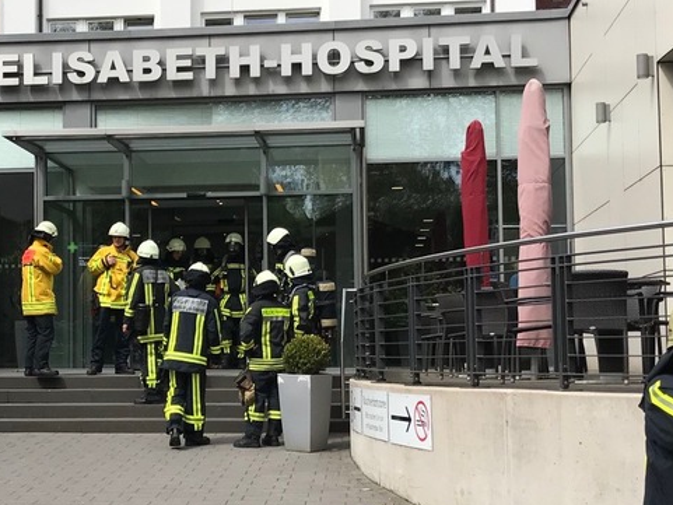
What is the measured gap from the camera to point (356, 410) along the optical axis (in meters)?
12.8

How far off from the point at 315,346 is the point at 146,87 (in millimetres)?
8242

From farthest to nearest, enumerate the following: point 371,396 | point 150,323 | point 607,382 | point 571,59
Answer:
point 571,59, point 150,323, point 371,396, point 607,382

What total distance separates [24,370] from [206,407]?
3.27 m

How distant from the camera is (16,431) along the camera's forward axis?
15347 mm

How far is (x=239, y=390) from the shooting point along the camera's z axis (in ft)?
49.8

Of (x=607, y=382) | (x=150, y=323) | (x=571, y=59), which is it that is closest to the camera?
(x=607, y=382)

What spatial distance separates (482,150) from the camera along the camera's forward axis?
13.6m

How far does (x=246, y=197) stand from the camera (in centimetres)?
1931

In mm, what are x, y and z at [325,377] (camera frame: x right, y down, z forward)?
(-135, 1356, 14046)

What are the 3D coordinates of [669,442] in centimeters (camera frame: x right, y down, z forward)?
(119, 69, 483)

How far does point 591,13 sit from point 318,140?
422 centimetres

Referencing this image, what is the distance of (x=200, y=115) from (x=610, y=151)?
6.74 metres

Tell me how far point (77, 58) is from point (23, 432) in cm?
739

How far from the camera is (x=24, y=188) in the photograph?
20675 mm

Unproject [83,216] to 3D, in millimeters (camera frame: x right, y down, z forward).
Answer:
(-3902, -562, 19476)

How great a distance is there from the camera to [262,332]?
13.7 metres

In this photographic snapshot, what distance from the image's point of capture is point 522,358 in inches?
391

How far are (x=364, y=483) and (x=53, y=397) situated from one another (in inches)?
227

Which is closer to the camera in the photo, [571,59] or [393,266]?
[393,266]

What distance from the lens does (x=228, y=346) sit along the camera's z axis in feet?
57.1

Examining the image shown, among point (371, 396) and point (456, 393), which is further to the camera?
point (371, 396)
